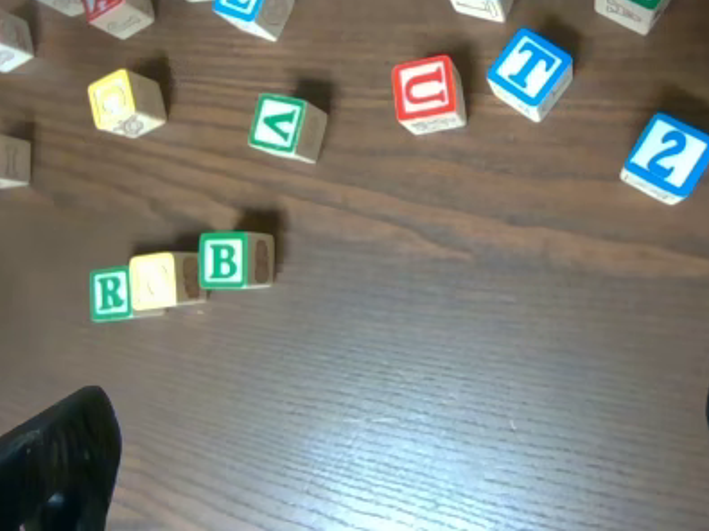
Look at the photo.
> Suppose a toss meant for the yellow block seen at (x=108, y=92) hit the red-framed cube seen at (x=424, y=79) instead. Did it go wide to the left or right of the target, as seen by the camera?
Right.
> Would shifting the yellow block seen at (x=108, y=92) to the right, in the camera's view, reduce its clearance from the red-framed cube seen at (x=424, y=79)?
Yes.
